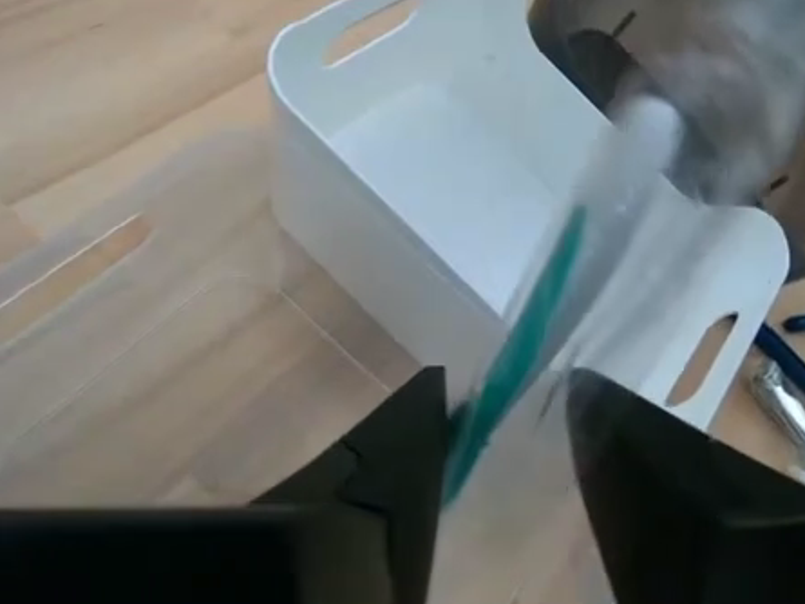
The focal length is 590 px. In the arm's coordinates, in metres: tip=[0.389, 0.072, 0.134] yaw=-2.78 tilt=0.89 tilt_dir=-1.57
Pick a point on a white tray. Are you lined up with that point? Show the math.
White tray: at (471, 201)
Going straight down, the gripper lands at: (347, 494)
Offset right in the picture ≈ 0.046 m
Offset up in the picture ≈ 0.136 m
Picture right, in the arm's axes = (cos(yaw), sin(yaw)) = (cos(-2.78), sin(-2.78)) = (-0.935, -0.354)
Picture up, in the arm's axes = (-sin(yaw), cos(yaw)) = (0.354, -0.935)
Move = offset right × picture right + offset up × picture up = 0.046 × (-0.935, -0.354) + 0.136 × (0.354, -0.935) = (0.005, -0.143) m
Goal = tip + move = (0.389, 0.072) + (0.005, -0.143) = (0.394, -0.071) m
Length of the move = √(0.005² + (-0.143)²) = 0.143 m
Lined up (within 0.02 m)? 0.143 ≥ 0.02, so no
